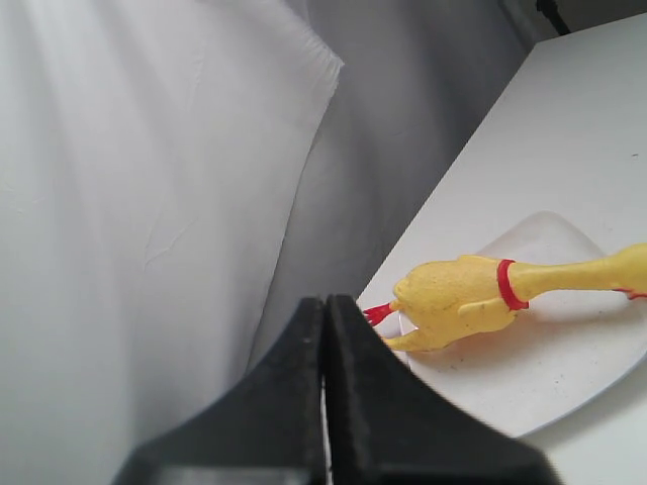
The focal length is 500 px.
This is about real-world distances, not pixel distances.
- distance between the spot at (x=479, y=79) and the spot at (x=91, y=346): 34 in
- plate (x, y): (x=546, y=374)
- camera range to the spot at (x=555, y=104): 28 in
